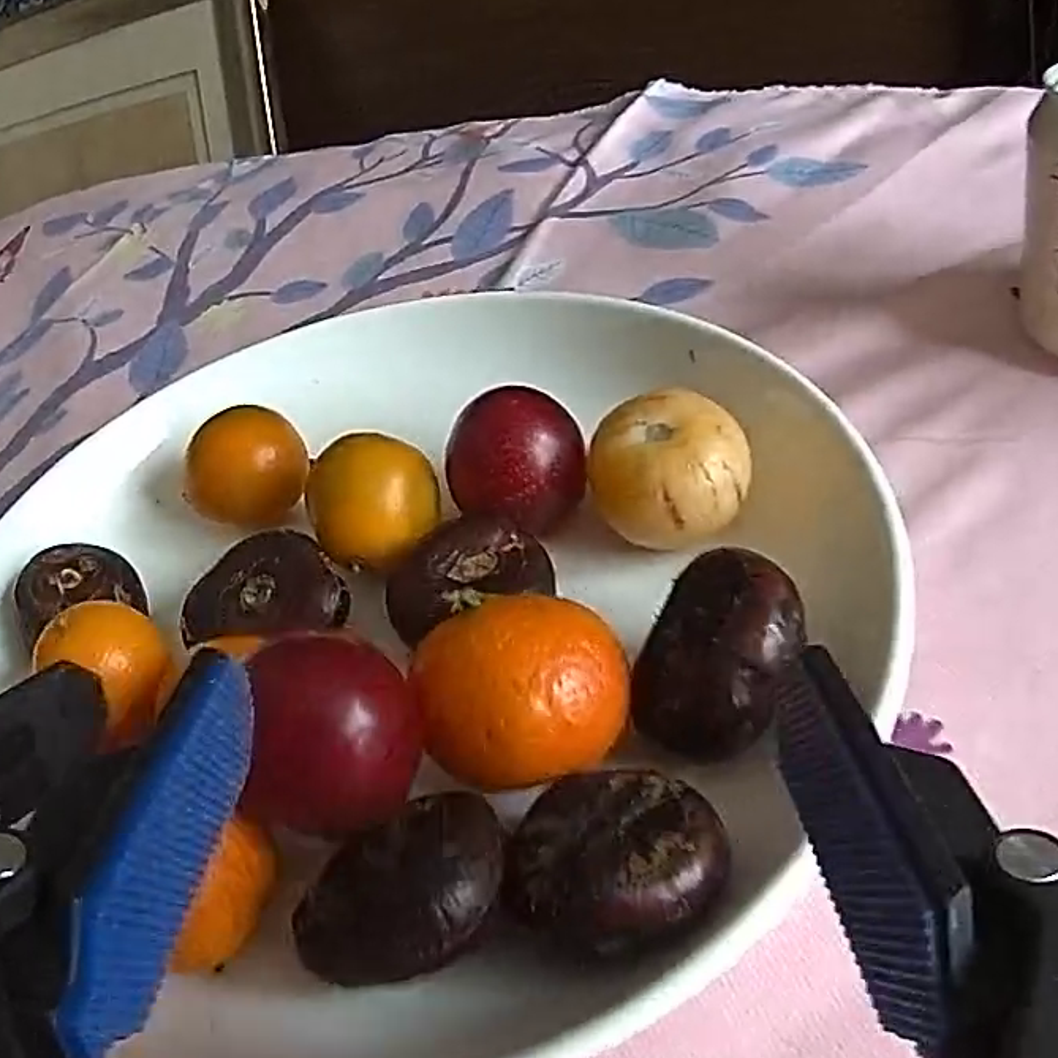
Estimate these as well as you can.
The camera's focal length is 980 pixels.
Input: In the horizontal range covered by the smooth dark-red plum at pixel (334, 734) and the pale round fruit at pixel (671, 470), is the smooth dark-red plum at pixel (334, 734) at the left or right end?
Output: Left.
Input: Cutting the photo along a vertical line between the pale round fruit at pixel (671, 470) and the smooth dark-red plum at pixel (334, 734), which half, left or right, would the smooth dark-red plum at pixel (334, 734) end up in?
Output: Left.
